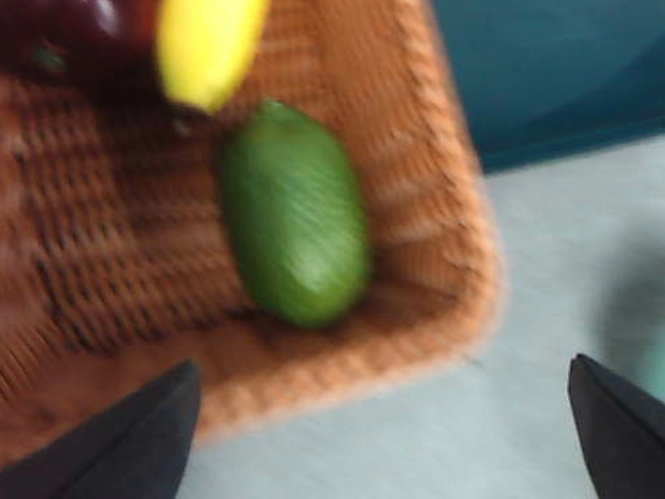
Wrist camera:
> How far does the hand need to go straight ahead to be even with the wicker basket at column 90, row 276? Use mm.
approx. 119 mm
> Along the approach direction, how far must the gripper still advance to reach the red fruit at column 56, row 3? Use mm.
approx. 118 mm
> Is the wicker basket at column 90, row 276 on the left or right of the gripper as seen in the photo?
left
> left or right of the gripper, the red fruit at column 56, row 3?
left
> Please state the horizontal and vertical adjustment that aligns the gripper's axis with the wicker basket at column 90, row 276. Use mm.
left: 118 mm, down: 34 mm
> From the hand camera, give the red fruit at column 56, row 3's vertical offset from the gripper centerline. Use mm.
up: 68 mm
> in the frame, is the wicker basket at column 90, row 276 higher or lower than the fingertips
higher
